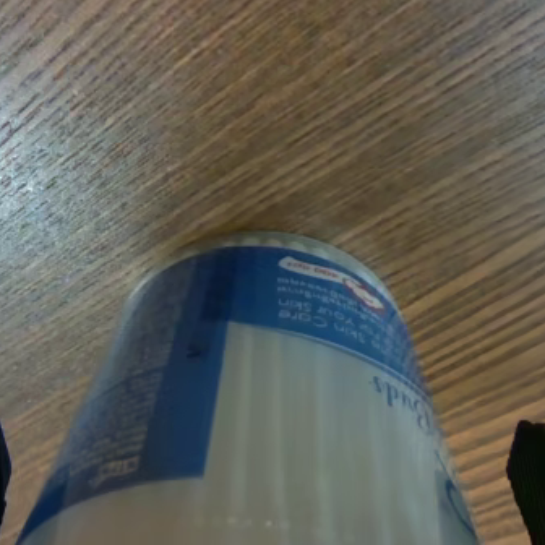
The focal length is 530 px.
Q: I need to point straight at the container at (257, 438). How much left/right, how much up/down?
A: Move 0.002 meters left and 0.019 meters up to align with the container.
